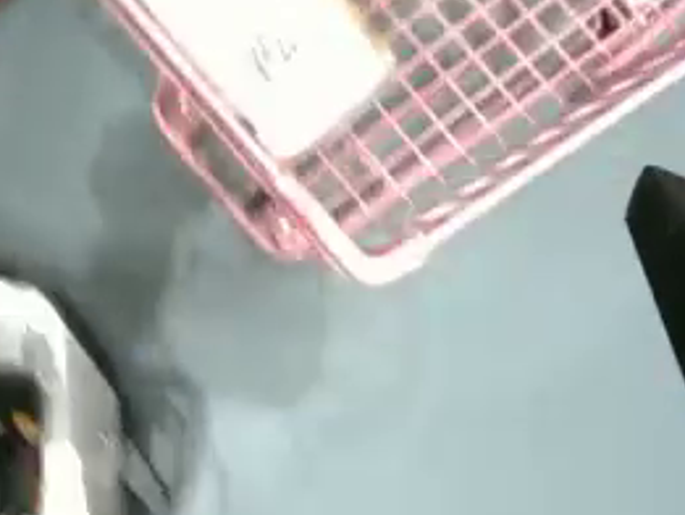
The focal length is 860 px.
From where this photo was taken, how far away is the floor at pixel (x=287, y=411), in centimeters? 116.1
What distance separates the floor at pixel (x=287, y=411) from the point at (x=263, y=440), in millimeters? 50
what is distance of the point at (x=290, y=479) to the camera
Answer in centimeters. 116.2
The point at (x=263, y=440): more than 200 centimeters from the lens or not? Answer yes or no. no
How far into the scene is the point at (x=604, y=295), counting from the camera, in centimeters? 121.2
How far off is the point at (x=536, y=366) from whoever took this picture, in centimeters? 120.1
